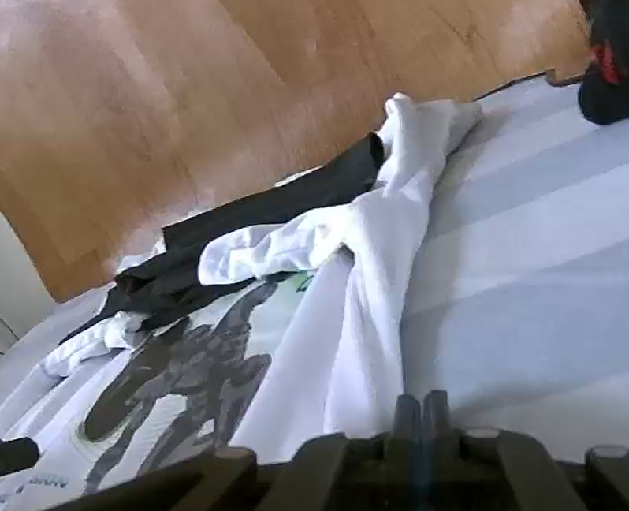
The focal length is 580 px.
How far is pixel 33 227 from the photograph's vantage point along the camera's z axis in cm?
73.9

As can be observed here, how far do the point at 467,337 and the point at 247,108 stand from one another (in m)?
0.447

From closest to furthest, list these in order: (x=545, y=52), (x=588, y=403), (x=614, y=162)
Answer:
(x=588, y=403) < (x=614, y=162) < (x=545, y=52)

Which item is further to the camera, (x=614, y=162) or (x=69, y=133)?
(x=69, y=133)

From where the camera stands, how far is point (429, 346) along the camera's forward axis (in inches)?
8.13

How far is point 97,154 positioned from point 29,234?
0.601 feet

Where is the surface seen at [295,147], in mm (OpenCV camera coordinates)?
(-21, -110, 598)

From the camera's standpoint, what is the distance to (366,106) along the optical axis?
0.557 m

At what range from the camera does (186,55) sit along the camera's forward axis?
0.580 meters

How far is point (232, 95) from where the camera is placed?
58.9cm

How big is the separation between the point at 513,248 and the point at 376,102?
1.146 ft

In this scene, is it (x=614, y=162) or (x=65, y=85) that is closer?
(x=614, y=162)

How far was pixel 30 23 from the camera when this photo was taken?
596 millimetres

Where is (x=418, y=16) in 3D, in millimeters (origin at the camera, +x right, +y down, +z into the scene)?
(90, -222, 503)

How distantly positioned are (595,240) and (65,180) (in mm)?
649

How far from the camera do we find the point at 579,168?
263mm

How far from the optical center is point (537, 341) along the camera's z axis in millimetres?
181

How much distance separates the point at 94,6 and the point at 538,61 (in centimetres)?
46.8

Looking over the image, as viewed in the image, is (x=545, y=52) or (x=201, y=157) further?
(x=201, y=157)

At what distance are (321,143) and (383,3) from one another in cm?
15.4

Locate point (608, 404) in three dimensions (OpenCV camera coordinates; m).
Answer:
(0.079, 0.041, 0.142)

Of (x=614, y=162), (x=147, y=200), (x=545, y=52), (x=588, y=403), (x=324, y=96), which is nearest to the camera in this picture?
(x=588, y=403)

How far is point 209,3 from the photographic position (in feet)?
1.796
